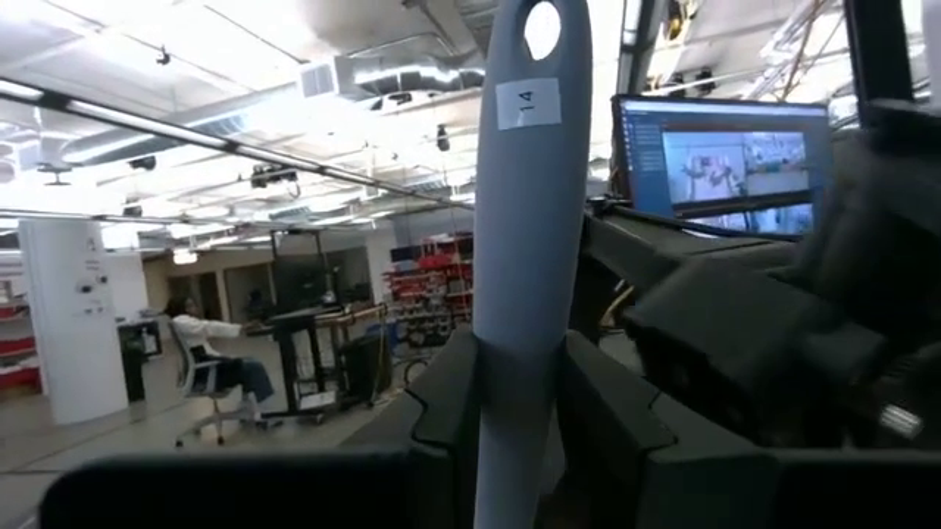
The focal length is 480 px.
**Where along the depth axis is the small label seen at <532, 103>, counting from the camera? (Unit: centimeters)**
8.3 centimeters

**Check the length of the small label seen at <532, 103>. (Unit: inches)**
0.4 inches

